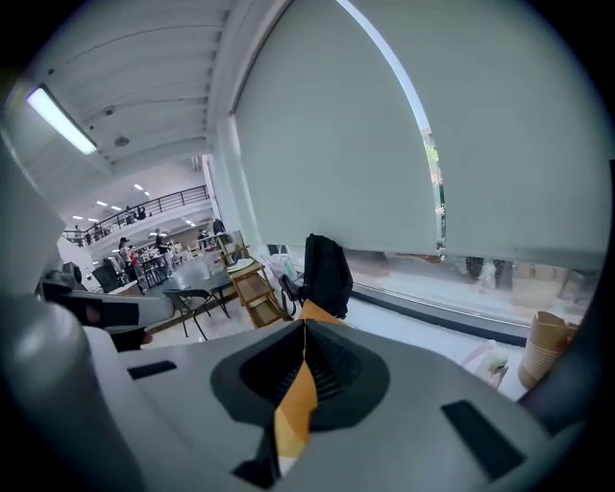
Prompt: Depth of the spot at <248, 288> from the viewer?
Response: 1.299 m

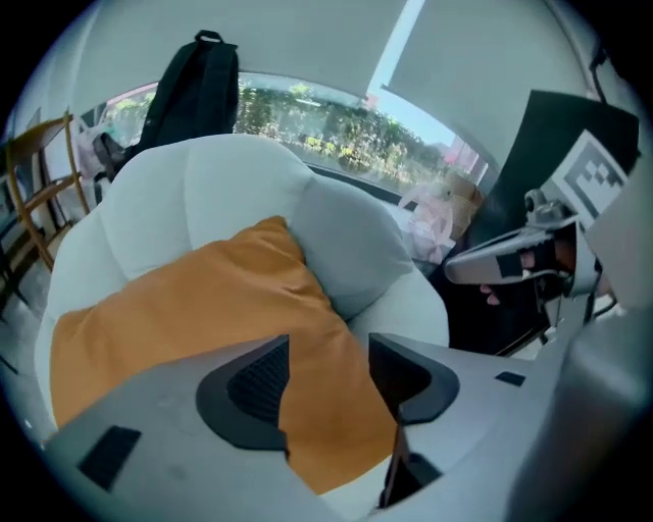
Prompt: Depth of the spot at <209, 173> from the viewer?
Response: 0.204 m

